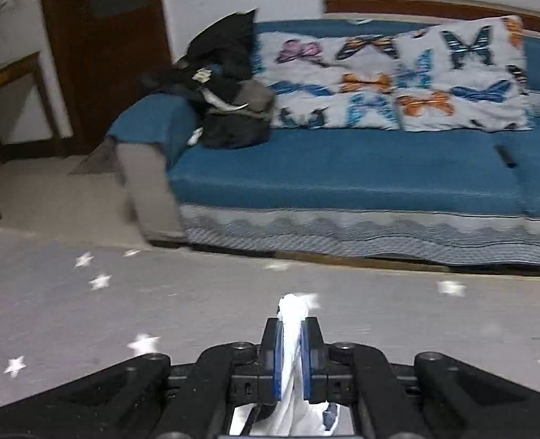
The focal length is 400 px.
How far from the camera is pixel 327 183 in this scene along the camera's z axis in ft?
3.65

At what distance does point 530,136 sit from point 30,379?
1.65 meters

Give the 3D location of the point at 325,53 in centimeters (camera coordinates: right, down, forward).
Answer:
(21.5, -66.5, 148.9)

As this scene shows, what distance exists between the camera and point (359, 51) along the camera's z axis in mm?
1450

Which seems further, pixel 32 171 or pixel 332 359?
pixel 32 171

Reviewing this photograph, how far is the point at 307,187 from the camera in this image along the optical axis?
1118mm

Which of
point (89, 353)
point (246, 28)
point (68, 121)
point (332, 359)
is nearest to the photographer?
point (332, 359)

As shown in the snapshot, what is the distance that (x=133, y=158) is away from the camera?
1226 millimetres

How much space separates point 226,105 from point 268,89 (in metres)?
0.19

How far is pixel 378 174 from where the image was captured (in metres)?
1.13

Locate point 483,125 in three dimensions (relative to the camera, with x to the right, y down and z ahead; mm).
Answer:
(811, -367, 1336)

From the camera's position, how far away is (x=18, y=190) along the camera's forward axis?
2.14m

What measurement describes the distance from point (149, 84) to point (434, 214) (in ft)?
3.54

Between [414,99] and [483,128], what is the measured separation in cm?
29.2

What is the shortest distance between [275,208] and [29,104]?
2.10 metres

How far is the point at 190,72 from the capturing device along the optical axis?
137.7 cm

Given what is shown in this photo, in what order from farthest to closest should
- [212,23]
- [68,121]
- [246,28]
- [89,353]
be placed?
[68,121] → [212,23] → [246,28] → [89,353]

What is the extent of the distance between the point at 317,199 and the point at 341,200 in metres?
0.07

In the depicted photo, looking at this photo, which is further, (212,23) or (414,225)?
(212,23)

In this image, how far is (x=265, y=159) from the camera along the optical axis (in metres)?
1.26

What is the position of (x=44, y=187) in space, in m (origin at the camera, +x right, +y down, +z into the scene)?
(-1.353, -0.197, 2.112)

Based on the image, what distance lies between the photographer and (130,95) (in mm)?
2150

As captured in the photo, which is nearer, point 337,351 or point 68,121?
point 337,351
